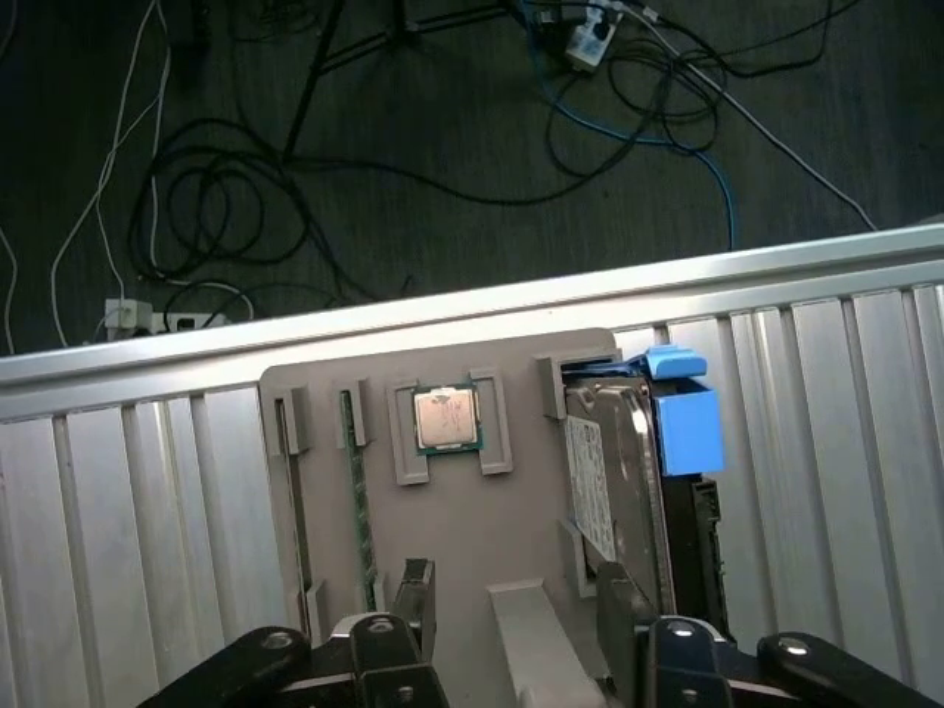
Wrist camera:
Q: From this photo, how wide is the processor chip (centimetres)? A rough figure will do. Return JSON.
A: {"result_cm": 4}
